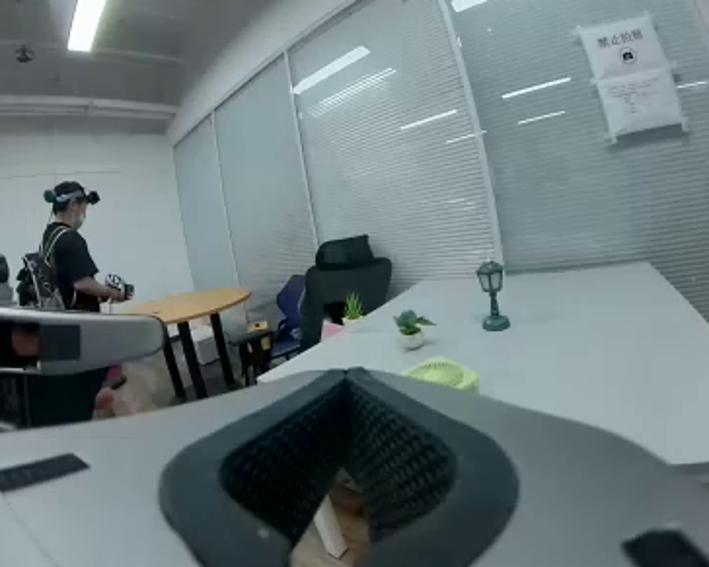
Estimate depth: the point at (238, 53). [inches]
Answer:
75.7 in
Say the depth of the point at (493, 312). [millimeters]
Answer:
791 mm
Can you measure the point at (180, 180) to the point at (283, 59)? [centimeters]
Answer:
211.7 cm
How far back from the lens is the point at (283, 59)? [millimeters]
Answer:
1661 mm
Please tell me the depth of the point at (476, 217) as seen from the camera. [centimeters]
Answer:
128.1 cm
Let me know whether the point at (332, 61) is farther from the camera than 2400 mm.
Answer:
no
